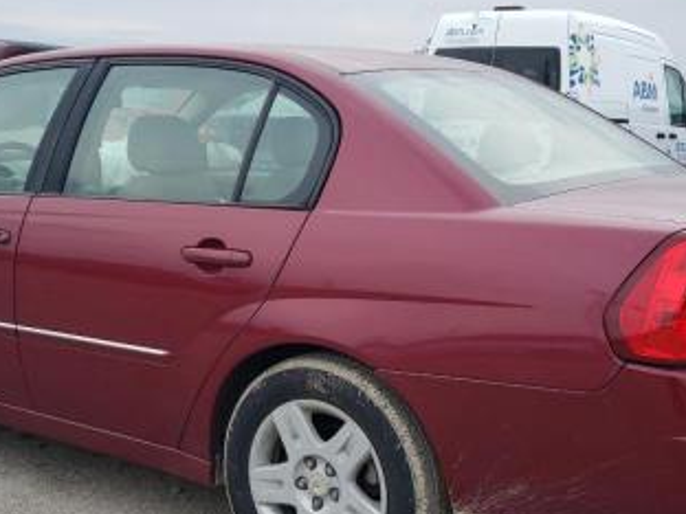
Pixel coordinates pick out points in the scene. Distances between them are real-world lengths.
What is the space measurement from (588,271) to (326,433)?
937mm

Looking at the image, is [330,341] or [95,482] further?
[95,482]

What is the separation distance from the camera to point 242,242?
3.22 metres

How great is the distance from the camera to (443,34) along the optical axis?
460 inches

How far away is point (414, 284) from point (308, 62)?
0.91m

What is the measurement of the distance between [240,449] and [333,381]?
1.38 ft

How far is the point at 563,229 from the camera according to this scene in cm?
276

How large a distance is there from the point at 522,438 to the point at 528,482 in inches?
4.6

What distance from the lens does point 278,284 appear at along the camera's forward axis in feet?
10.2

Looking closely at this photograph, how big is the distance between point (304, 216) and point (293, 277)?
18 cm

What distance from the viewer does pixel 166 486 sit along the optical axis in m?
4.09

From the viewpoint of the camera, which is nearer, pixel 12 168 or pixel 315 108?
pixel 315 108

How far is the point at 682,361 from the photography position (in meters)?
2.60

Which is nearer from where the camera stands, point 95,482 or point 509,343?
point 509,343

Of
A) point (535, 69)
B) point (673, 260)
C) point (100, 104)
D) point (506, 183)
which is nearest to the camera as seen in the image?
point (673, 260)

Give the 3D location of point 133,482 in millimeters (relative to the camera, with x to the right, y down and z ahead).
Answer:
(-764, 820, 4122)

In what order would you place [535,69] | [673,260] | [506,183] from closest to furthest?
[673,260], [506,183], [535,69]

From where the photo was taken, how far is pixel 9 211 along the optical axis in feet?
12.5

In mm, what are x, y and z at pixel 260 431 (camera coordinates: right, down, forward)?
(-233, 494, 3220)

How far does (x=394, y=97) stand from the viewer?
3.33 meters

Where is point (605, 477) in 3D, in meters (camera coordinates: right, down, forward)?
(0.61, 0.52, 2.68)

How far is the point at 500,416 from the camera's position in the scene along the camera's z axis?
277cm

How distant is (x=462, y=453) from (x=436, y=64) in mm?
1543
